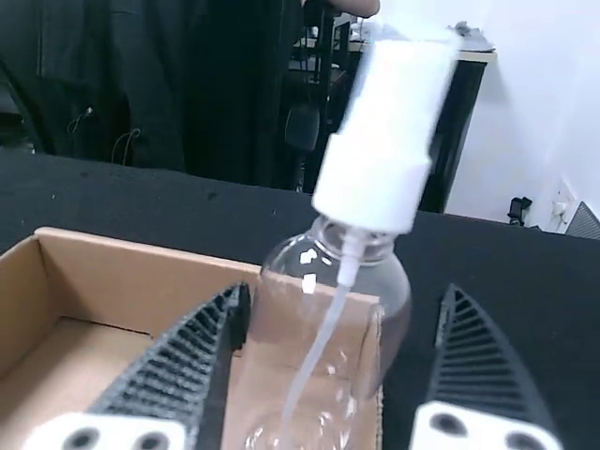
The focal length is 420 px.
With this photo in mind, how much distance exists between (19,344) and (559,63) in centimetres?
147.3

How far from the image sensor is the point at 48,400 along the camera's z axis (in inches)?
6.71

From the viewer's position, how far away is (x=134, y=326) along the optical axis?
0.197 metres

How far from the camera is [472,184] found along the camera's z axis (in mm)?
1528

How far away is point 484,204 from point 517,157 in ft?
0.663

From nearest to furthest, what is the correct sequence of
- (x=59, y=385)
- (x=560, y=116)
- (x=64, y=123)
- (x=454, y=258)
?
(x=59, y=385) < (x=454, y=258) < (x=64, y=123) < (x=560, y=116)

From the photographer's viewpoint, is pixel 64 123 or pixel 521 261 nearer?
pixel 521 261

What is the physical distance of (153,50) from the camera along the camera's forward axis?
0.552 m

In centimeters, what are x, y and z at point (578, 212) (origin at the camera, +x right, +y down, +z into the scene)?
(71.7, -1.9, 107.3)

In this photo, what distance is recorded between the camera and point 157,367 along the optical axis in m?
0.089

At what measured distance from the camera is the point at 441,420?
3.05 inches

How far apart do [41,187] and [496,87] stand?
4.664 feet

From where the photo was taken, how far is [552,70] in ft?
4.129

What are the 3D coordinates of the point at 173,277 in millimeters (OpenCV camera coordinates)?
(-50, 24, 179)

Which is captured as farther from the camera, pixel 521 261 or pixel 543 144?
pixel 543 144

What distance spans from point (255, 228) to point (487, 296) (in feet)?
0.458

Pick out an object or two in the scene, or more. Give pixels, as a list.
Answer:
- clear bottle [329, 309]

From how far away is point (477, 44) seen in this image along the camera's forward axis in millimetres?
1318
